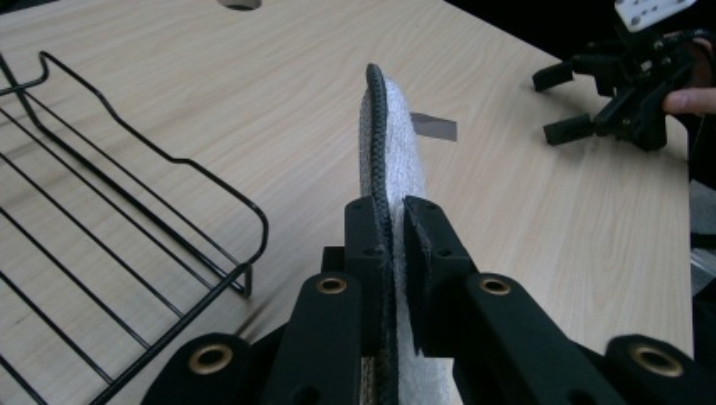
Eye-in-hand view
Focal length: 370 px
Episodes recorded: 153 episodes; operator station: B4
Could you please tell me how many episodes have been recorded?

So far, 153 episodes have been recorded.

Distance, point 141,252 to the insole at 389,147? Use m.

~0.173 m

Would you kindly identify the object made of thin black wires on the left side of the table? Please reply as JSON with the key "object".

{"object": "wire rack"}

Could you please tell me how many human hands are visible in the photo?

There is one hand partly visible, at the right edge of the photo.

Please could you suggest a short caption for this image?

Robot gripper at work over a wooden table

